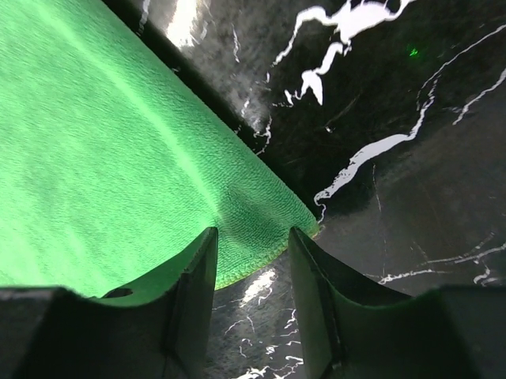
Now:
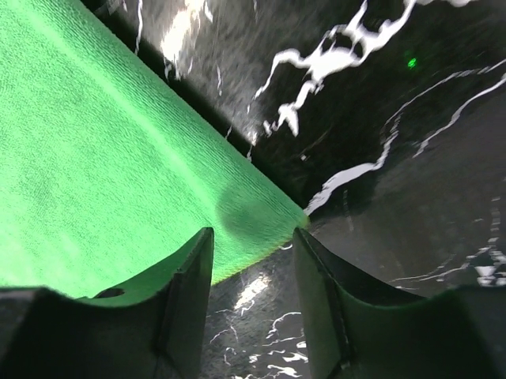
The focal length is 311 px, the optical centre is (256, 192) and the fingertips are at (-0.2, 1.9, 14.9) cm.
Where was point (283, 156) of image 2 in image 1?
[306, 129]
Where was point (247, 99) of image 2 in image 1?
[267, 66]
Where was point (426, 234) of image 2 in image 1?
[463, 211]
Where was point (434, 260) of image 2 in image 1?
[471, 240]
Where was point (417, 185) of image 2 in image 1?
[455, 156]
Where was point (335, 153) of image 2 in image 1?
[364, 124]
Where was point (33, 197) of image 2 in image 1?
[38, 192]
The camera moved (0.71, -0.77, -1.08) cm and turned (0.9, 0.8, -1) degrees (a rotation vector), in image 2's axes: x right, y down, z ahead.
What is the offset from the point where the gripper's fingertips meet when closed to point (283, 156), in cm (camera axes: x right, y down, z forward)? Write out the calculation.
Match in image 1: (306, 129)
Lens distortion: small
Corrected for the turn = (306, 129) rotated by (-0.9, -0.8, 1) degrees = (302, 135)
Disparity in y = 135 - 156 = -21 px
Pixels from centre = 135 - 192 = -57 px
Depth = (focal length · move down - pixels from centre · move ahead) / disparity = (311 · (-0.77) - (-57) · (-1.08)) / (-21) = (-239.47 - 61.56) / (-21) = -301.03 / (-21) = 14.3 cm
Right of the camera = (x - centre x) · depth / focal length = (283 - 256) · 14.3 / 311 = 1.2 cm
Down from the camera = (y - centre y) · depth / focal length = (156 - 192) · 14.3 / 311 = -1.7 cm
Offset = (right, down, depth) - fingertips = (1.2, -1.7, 14.3) - (-0.2, 1.9, 14.9) = (1.4, -3.6, -0.6) cm
Is that point where the fingertips would close? no
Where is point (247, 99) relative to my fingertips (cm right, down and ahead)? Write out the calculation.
Match in image 1: (267, 66)
Lens distortion: small
Corrected for the turn = (267, 66) rotated by (-0.9, -0.8, 1) degrees = (265, 72)
Disparity in y = 72 - 99 = -27 px
Pixels from centre = 72 - 192 = -120 px
Depth = (focal length · move down - pixels from centre · move ahead) / disparity = (311 · (-0.77) - (-120) · (-1.08)) / (-27) = (-239.47 - 129.6) / (-27) = -369.07 / (-27) = 13.7 cm
Right of the camera = (x - centre x) · depth / focal length = (247 - 256) · 13.7 / 311 = -0.4 cm
Down from the camera = (y - centre y) · depth / focal length = (99 - 192) · 13.7 / 311 = -4.1 cm
Offset = (right, down, depth) - fingertips = (-0.4, -4.1, 13.7) - (-0.2, 1.9, 14.9) = (-0.2, -6.0, -1.2) cm
Is that point where the fingertips would close? no
